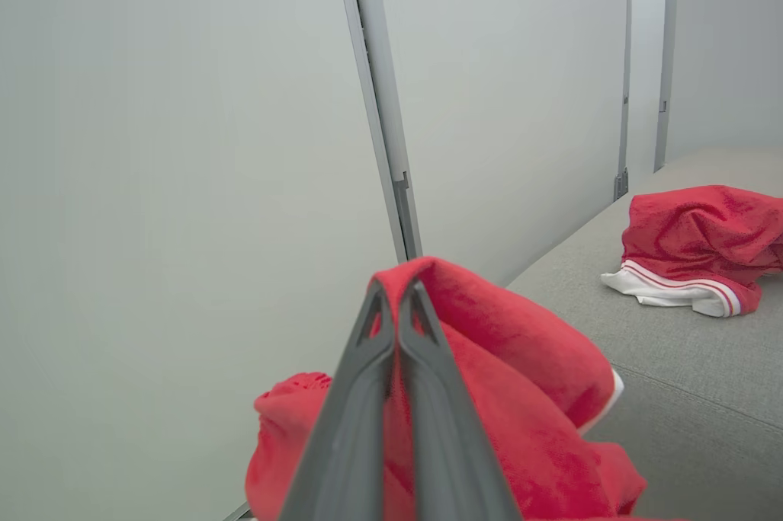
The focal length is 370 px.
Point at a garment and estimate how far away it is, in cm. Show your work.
Position in the image: (705, 233)
Endpoints: (698, 312), (718, 185)
Size in pixels = √((718 − 698)² + (312 − 185)²) = 129 px
True size ≈ 15.3 cm
Distance from the camera = focal length × true size / size in pixels = 370 × 15.3 / 129 = 43.9 cm
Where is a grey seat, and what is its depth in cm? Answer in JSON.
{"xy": [749, 421], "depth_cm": 32.0}
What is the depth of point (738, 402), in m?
0.331
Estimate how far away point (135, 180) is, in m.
0.440
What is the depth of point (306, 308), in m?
0.640
